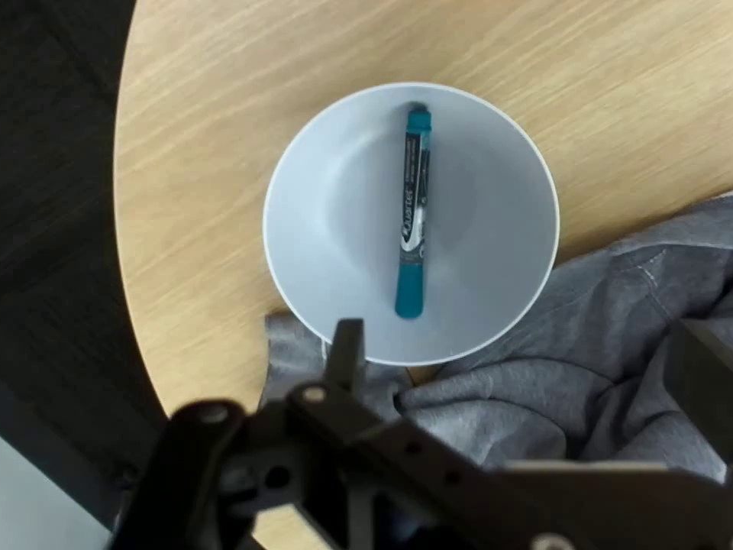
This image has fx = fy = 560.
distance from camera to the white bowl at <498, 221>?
36.1 cm

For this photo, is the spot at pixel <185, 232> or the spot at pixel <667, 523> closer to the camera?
The spot at pixel <667, 523>

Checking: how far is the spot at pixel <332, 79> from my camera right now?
34.6 cm

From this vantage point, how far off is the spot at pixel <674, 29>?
33.1 cm

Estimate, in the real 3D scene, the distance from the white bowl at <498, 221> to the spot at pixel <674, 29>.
15.7 cm

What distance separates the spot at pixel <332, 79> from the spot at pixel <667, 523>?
31.5 cm

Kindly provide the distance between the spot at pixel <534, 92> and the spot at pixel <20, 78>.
103.3 cm

